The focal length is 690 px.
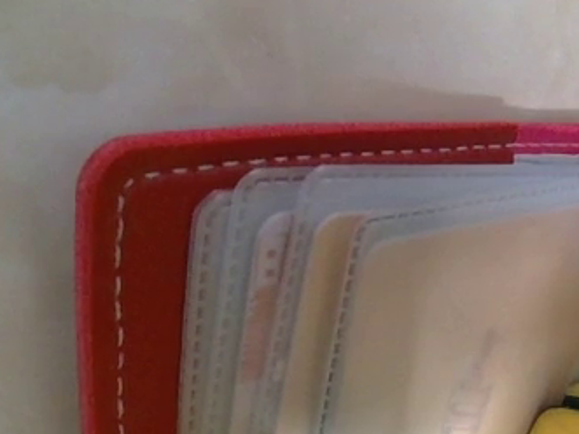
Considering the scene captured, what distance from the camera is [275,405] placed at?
0.270 feet

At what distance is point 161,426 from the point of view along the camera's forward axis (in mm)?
78

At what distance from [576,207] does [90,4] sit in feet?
0.22

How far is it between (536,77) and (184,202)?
0.05 meters

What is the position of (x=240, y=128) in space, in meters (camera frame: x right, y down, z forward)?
(-0.005, -0.009, 0.075)

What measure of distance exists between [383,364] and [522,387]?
0.03 m

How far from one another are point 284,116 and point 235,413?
0.115ft

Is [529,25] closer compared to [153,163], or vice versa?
[153,163]

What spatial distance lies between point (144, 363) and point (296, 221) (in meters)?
0.02

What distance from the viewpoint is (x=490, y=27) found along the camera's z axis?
0.289 feet

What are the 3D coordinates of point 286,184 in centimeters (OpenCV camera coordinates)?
(0.0, -0.3, 7.4)

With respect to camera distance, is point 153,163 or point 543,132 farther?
point 543,132

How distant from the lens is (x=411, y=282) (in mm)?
84

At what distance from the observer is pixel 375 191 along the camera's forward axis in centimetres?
7.8

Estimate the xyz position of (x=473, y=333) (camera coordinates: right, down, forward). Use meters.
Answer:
(0.026, 0.016, 0.095)

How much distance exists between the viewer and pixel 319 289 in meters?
0.08

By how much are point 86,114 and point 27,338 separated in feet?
0.08

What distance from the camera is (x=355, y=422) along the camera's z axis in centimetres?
8.9

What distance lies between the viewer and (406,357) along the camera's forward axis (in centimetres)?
8.9

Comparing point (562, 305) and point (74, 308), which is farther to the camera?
point (562, 305)

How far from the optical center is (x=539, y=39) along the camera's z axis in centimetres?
9.2
